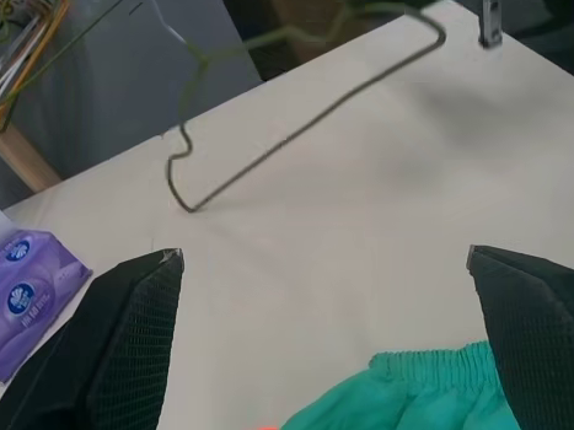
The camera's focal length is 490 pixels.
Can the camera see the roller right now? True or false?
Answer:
False.
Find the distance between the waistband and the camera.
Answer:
About 219mm.
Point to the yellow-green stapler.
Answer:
No yellow-green stapler in this image.
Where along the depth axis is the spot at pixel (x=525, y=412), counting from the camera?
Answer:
About 81mm.
